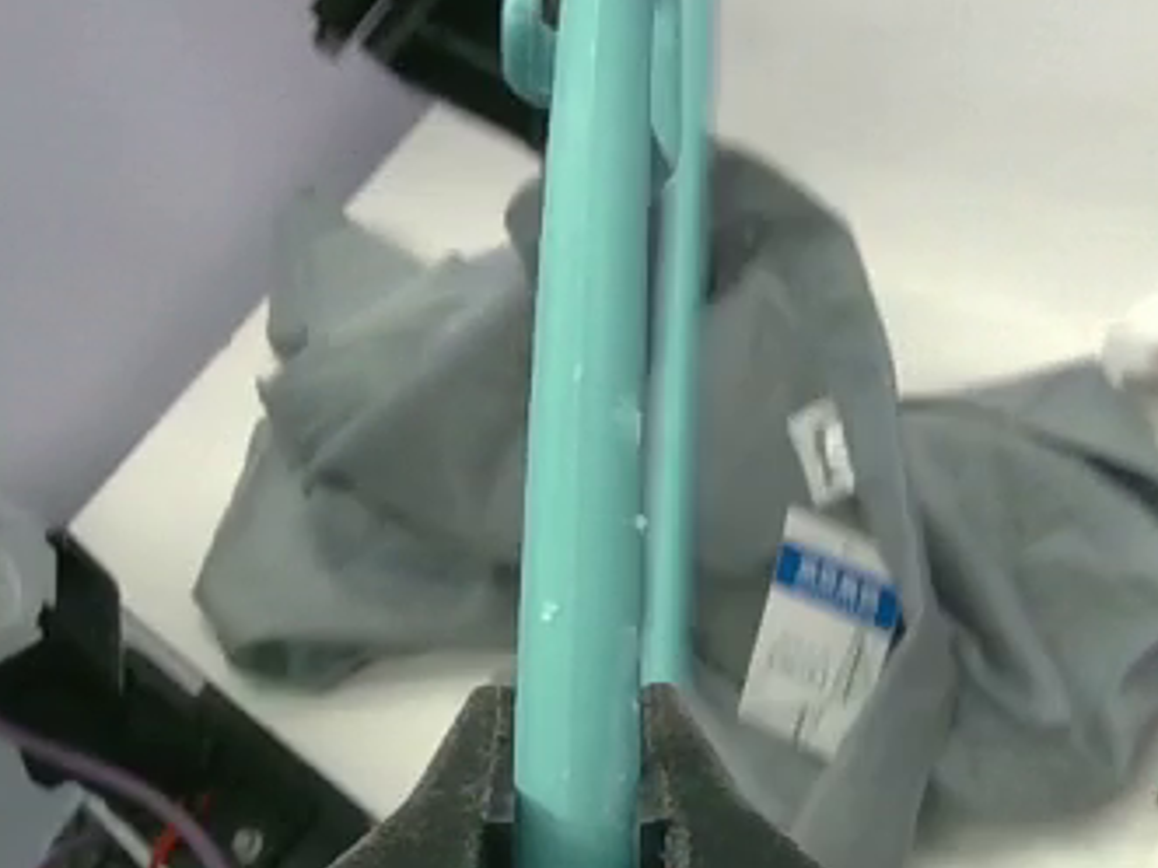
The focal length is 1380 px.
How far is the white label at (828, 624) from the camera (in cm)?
53.3
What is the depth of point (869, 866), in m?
0.48
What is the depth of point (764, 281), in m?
0.48
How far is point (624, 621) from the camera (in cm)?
11.6
